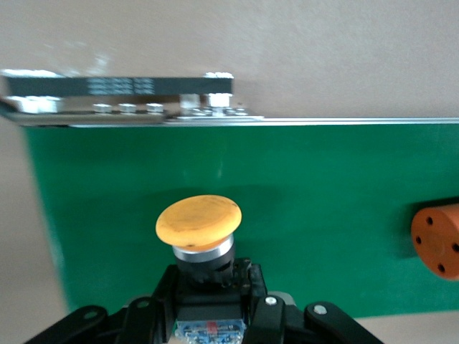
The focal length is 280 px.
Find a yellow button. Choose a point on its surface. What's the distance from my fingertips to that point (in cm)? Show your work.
Where the fingertips would meet: pixel (214, 280), depth ≈ 16.4 cm
Yellow button: pixel (196, 222), depth ≈ 13.1 cm
Forward = object depth - fingertip depth = 13.1 - 16.4 = -3.3 cm
Right of the fingertips ≈ -0.6 cm
Down from the fingertips ≈ -4.0 cm
Total distance = sqrt(forward^2 + right^2 + down^2) = sqrt((-3.3)^2 + (-0.6)^2 + (-4.0)^2) = 5.2 cm
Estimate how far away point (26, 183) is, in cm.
22.5
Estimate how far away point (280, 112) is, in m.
0.23
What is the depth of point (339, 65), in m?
0.22
